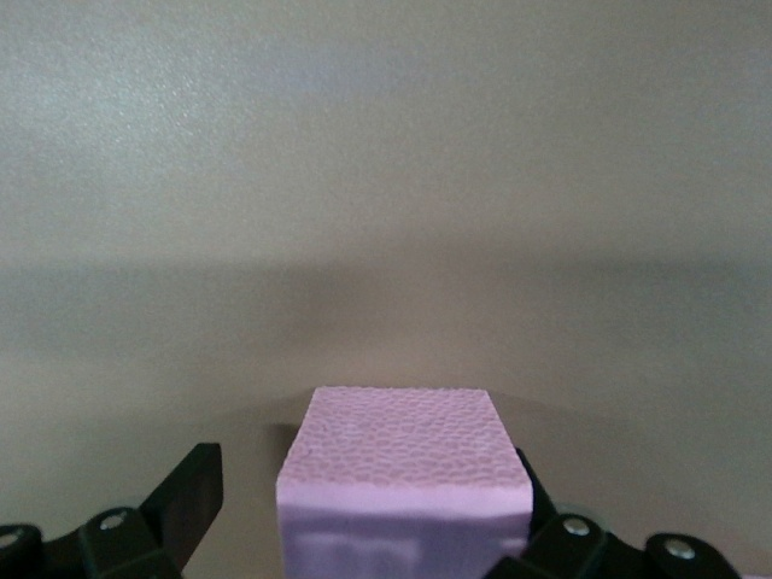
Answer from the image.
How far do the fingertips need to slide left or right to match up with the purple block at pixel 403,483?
About 1.4cm to the right.
